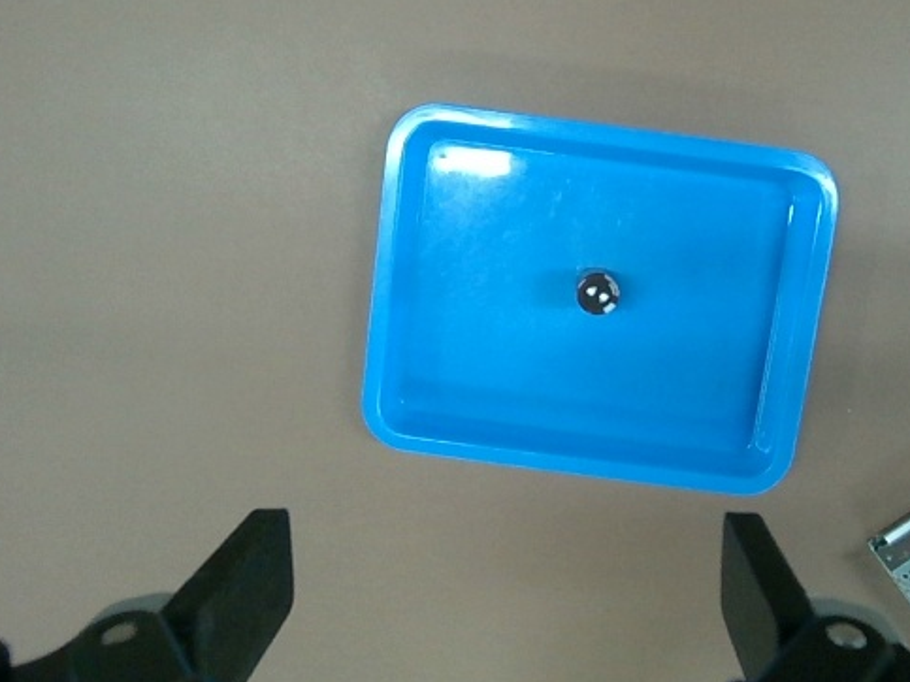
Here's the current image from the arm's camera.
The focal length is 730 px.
Which side of the fingers is the blue tray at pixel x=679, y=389 on, and how far over? In inches, please. Reply in plain English.
Answer: Roughly 4.4 inches to the right.
How far in front of the end effector tip, along its axis, is the blue tray? In inches, please. Reply in plain English.
Answer: 16.4 inches forward.
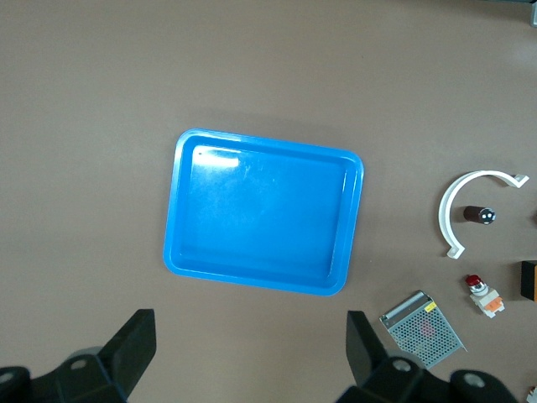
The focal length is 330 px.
How far in front of the end effector tip, along its axis, is the blue tray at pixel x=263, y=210? In inches, please. Reply in plain English.
Answer: 17.6 inches forward.
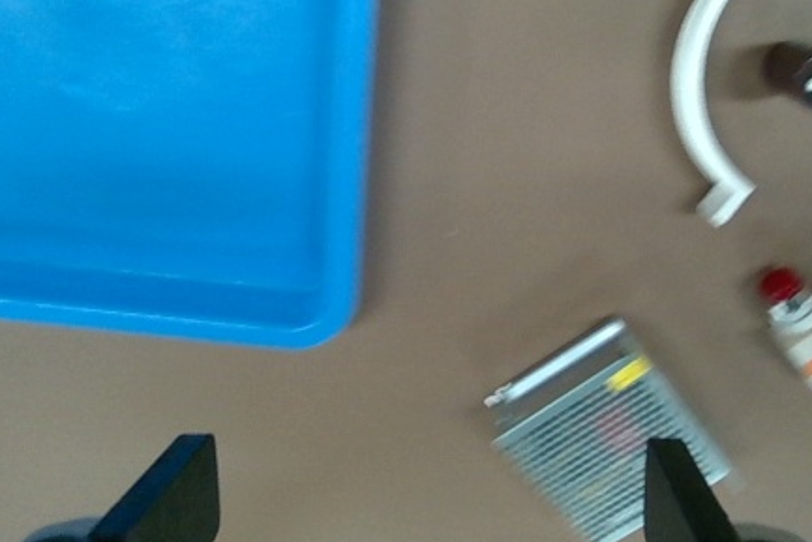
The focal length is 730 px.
How far in front of the end effector tip, along its axis, is the blue tray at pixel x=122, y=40? In inches, please. Reply in plain English.
Answer: 9.4 inches forward.
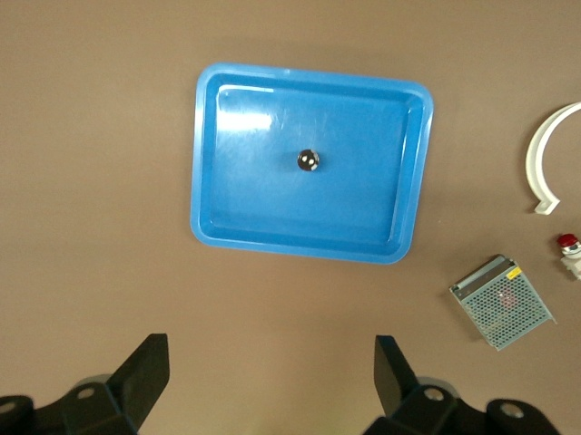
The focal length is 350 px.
How far in front of the end effector tip, along its axis, is the blue tray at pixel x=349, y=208? In inches, please. Reply in plain English.
Answer: 15.4 inches forward.
